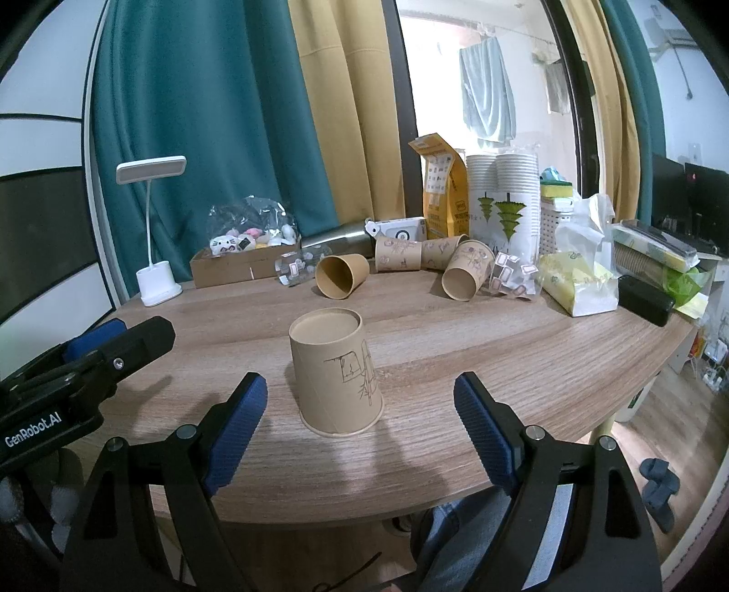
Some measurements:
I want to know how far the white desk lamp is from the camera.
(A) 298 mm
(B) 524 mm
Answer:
B
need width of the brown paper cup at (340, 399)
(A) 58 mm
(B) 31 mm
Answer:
A
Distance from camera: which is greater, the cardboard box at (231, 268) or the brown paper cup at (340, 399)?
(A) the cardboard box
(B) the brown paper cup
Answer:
A
